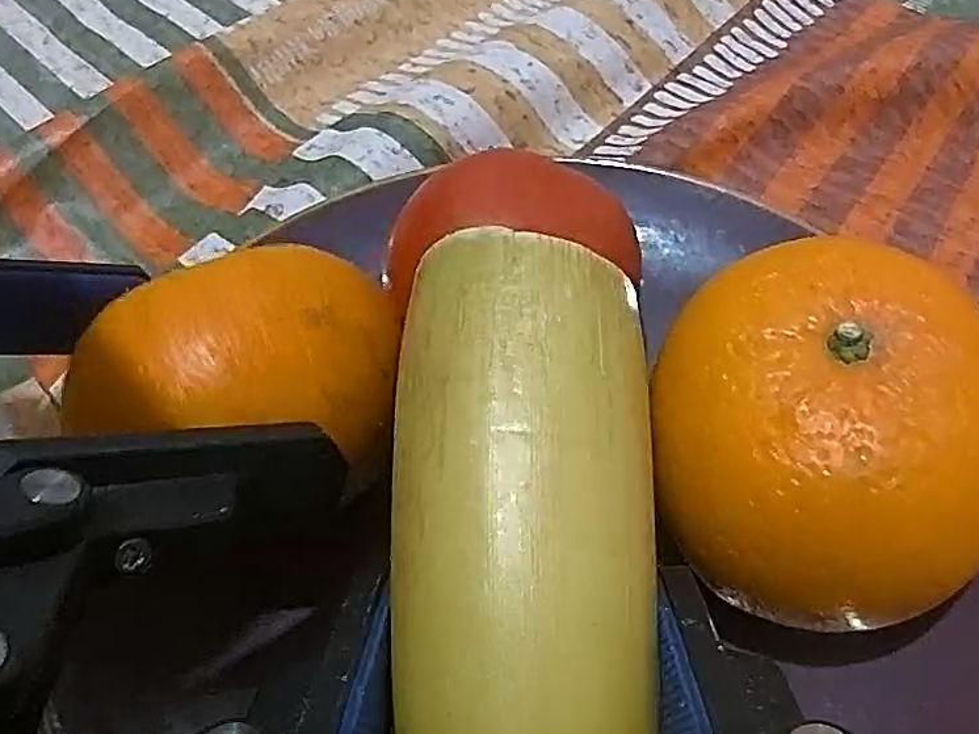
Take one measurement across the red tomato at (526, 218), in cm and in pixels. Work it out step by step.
Actual size ≈ 4.4 cm
Endpoints: (391, 231), (625, 209)
Apparent size = √((625 - 391)² + (231 - 209)²) = 235 px
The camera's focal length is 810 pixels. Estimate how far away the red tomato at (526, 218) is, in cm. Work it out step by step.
Depth = focal length × actual size / apparent size = 810 × 4.4 / 235 = 15.2 cm
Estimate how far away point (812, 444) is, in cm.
10.8
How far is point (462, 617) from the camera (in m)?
0.093
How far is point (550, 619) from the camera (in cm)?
9.2
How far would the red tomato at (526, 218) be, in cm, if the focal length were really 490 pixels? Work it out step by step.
Depth = focal length × actual size / apparent size = 490 × 4.4 / 235 = 9.2 cm
